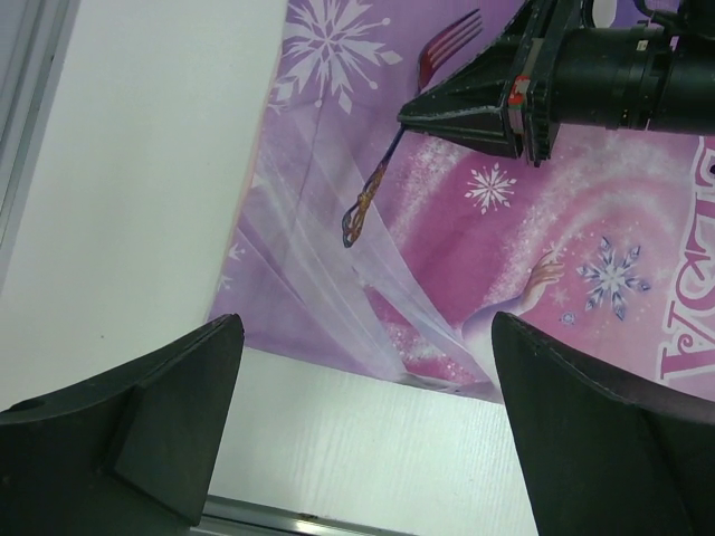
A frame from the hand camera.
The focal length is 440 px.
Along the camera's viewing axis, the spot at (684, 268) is 14.6 in out.
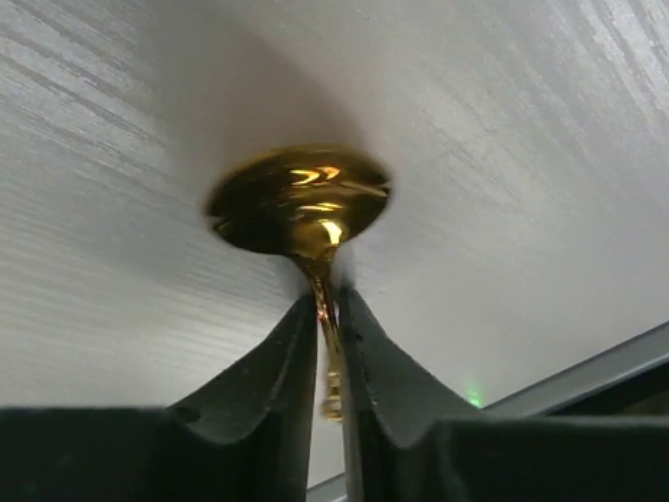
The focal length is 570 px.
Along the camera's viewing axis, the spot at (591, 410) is 9.9 in out.
